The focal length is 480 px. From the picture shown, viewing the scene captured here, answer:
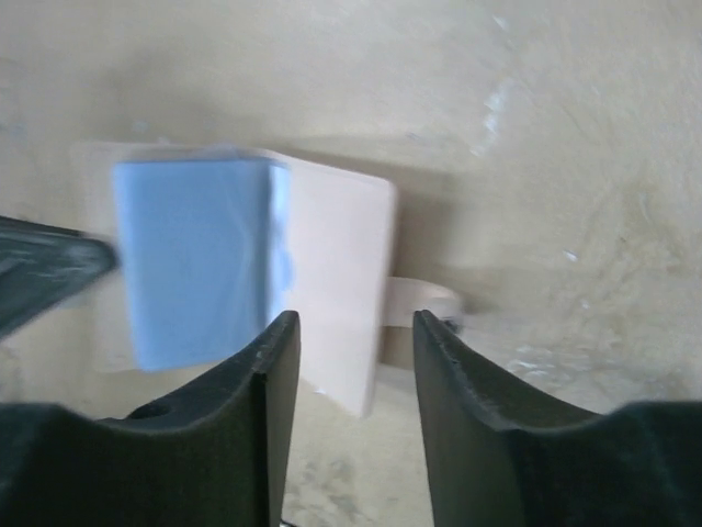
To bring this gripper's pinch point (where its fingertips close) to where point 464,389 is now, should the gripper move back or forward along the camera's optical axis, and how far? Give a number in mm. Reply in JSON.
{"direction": "back", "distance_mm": 65}

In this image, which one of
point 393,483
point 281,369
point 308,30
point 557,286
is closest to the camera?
point 281,369

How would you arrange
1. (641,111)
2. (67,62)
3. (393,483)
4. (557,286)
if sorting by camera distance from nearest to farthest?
(641,111), (557,286), (393,483), (67,62)

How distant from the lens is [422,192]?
7.95 inches

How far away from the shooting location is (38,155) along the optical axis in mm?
340

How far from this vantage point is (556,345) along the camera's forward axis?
0.613ft

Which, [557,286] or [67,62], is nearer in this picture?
[557,286]

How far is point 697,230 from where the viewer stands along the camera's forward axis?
0.15 m

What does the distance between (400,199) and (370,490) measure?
15.6 cm

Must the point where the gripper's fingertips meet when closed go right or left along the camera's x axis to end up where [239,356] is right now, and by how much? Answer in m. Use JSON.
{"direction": "left", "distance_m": 0.026}

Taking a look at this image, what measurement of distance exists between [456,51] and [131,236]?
0.497 feet

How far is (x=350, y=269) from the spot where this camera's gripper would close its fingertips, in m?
0.07

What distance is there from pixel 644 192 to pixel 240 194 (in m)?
0.16

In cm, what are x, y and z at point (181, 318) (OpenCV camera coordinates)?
(-7.8, 2.6, 22.1)

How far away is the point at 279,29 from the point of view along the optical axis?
22.1cm

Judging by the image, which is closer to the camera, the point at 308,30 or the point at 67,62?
the point at 308,30

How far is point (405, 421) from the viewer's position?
231 millimetres

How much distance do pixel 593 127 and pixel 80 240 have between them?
0.672 feet

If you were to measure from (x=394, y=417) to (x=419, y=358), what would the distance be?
123 millimetres

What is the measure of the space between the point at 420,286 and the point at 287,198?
0.07m

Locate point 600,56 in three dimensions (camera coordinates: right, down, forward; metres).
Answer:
(0.085, -0.070, 0.160)

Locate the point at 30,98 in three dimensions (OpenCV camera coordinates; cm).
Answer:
(-22.0, -11.3, 33.1)

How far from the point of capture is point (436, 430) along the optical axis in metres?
0.10

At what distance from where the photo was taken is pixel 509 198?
184mm

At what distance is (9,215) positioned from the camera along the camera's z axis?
1.245 feet

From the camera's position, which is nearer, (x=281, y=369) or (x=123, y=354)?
(x=281, y=369)

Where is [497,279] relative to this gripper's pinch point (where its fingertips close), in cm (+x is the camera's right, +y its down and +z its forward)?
(5.8, -1.1, 4.4)
